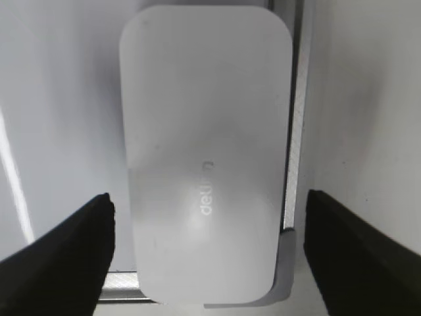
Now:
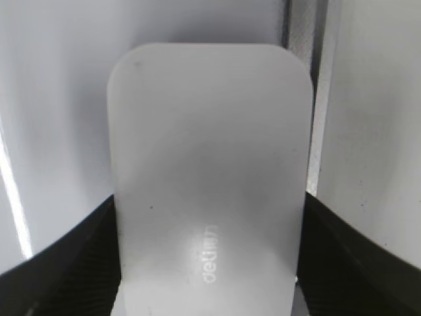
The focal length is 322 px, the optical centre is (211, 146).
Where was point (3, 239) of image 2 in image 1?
[21, 194]
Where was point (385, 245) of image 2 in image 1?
[366, 200]
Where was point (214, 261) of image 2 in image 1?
[210, 195]
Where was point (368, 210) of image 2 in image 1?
[349, 167]
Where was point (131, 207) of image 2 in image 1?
[139, 144]
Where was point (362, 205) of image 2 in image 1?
[344, 163]
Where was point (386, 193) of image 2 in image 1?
[365, 151]
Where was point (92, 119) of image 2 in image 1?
[101, 82]
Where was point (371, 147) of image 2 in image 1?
[351, 108]
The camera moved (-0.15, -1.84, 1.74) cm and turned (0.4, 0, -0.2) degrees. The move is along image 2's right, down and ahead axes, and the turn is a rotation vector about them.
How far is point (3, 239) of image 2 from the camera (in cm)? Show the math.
Match in image 1: (21, 194)
Lens distortion: small
Without the rotation = (21, 194) rotated by (-0.4, 0, 0.2) degrees = (21, 196)
Shift in y = 196 - 239 = -43 px
Pixels from centre = 196 - 146 = 50 px
Depth = (focal length × move down - pixels from centre × move ahead) / shift = (322 × (-1.84) - 50 × 1.74) / (-43) = (-592.48 - 87) / (-43) = -679.48 / (-43) = 15.8 cm
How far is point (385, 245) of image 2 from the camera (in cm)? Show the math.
Match in image 1: (366, 200)
Lens distortion: small
Without the rotation = (366, 200) rotated by (-0.4, 0, 0.2) degrees = (366, 203)
Shift in y = 203 - 245 = -42 px
Pixels from centre = 203 - 146 = 57 px
Depth = (focal length × move down - pixels from centre × move ahead) / shift = (322 × (-1.84) - 57 × 1.74) / (-42) = (-592.48 - 99.18) / (-42) = -691.66 / (-42) = 16.5 cm
